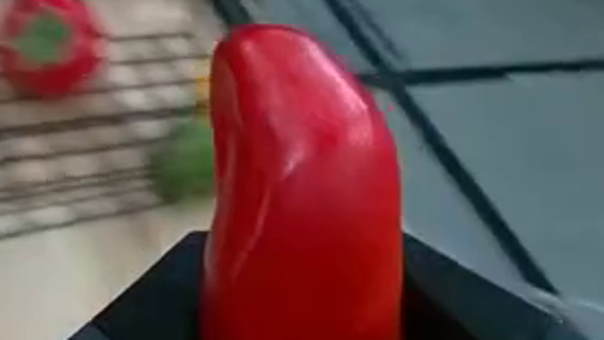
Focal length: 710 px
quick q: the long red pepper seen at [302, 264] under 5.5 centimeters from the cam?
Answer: no
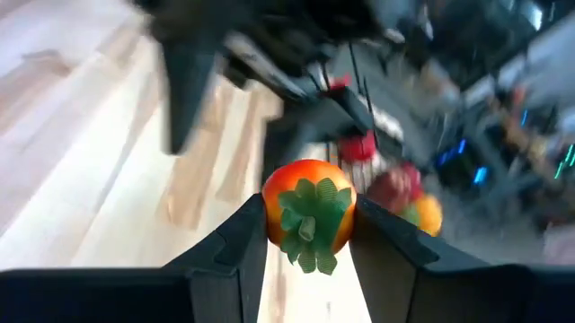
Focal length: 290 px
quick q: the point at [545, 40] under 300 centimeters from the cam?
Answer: no
